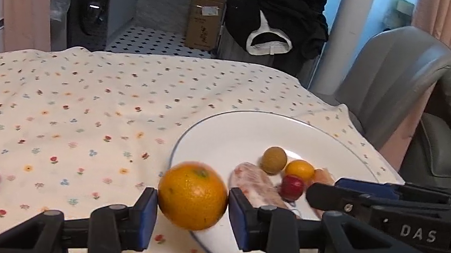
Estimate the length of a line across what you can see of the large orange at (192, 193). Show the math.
Real span ≈ 3.5 cm
Edges: (192, 162), (192, 230)
Span in pixels = 230 − 162 = 68 px
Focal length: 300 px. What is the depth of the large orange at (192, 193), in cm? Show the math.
Depth = focal length × real span / span in pixels = 300 × 3.5 / 68 = 15.4 cm
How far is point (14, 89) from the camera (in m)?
0.324
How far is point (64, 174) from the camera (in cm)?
24.2
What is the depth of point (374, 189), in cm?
17.6
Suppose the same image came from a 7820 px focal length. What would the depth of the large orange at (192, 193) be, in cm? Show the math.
Depth = focal length × real span / span in pixels = 7820 × 3.5 / 68 = 402.5 cm
